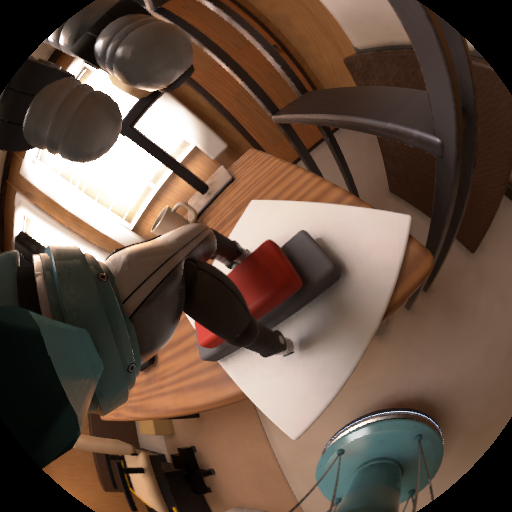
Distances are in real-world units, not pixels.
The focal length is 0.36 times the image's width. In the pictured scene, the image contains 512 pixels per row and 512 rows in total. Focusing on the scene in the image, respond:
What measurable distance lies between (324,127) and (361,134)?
4.304 ft

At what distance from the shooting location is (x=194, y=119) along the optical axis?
1027 mm

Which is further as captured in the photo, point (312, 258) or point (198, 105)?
point (198, 105)

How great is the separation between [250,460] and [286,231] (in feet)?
4.235

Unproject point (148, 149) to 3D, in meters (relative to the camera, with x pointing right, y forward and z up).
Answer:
(-0.284, 0.364, 0.281)

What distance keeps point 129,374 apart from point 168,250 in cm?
5.4

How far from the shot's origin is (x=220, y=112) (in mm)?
1127

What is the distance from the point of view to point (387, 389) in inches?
18.84

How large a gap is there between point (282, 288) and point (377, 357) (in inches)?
31.53

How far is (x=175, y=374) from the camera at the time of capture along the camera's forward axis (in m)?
0.246

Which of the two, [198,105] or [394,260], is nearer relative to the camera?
[394,260]

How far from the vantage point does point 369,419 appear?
0.339m

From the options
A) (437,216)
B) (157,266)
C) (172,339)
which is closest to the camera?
(157,266)

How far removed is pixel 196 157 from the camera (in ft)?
4.468

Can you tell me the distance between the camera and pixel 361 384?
0.566m

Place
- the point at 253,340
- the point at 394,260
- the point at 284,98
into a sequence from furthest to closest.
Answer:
the point at 284,98, the point at 394,260, the point at 253,340

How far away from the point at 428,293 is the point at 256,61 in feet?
6.373

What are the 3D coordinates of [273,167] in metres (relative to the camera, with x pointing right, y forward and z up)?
(0.036, 0.346, 0.184)

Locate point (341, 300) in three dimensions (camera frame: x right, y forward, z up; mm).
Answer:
(75, 145, -39)

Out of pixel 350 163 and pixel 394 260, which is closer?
pixel 394 260

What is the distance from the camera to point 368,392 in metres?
0.525

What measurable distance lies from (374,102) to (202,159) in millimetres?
1512

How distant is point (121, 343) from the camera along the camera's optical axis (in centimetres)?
3.9
